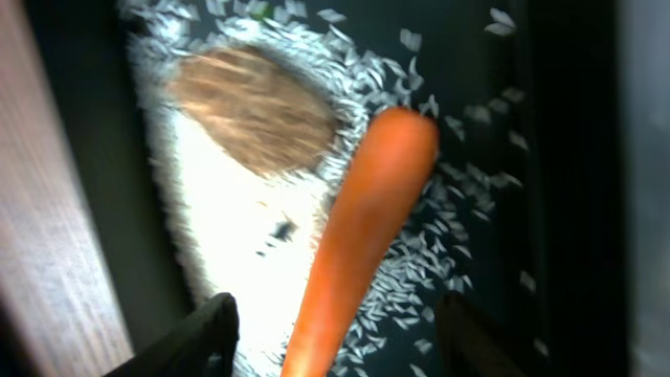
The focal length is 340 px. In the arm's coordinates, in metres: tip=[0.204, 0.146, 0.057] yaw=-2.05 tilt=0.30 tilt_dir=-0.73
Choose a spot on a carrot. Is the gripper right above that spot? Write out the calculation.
Carrot: at (336, 303)
Where the gripper would land: (327, 259)
Gap right in the picture ≈ 0.004 m
Gap up in the picture ≈ -0.019 m
Picture right, in the arm's axes = (cos(yaw), sin(yaw)) = (cos(-2.05), sin(-2.05)) = (-0.461, -0.887)
Picture up, in the arm's axes = (-sin(yaw), cos(yaw)) = (0.887, -0.461)
Move = gap right · picture right + gap up · picture up = 0.004 · (-0.461, -0.887) + (-0.019) · (0.887, -0.461) = (-0.019, 0.005) m
Goal = tip + move = (0.204, 0.146) + (-0.019, 0.005) = (0.185, 0.151) m
Length of the move = √((-0.019)² + 0.005²) = 0.01965 m
Lined up (within 0.02 m)? 0.01965 < 0.02, so yes
